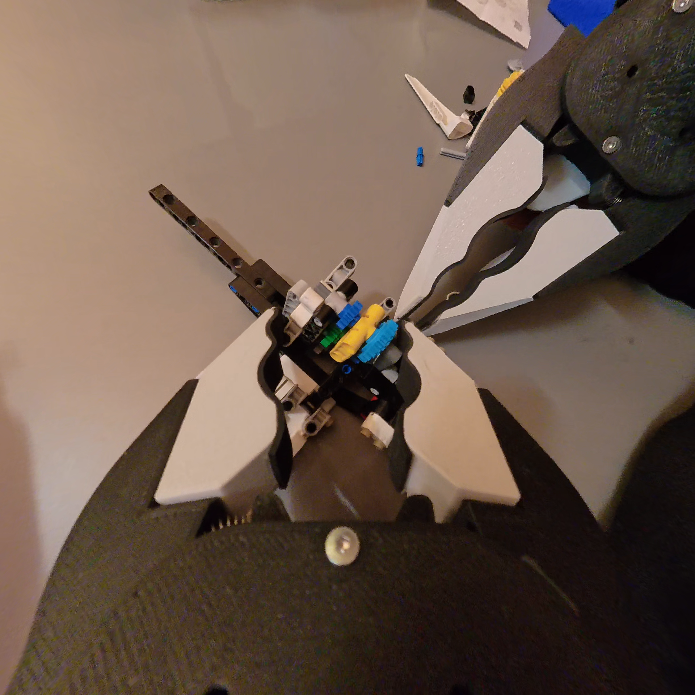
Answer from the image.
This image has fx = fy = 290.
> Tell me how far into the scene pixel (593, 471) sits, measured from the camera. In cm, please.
18.6 centimetres
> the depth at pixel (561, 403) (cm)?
19.8 centimetres
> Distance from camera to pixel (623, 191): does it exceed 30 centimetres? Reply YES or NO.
NO
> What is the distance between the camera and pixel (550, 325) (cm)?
21.9 centimetres
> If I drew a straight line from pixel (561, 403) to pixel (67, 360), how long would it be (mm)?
291 millimetres
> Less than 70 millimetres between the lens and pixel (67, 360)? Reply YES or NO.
NO
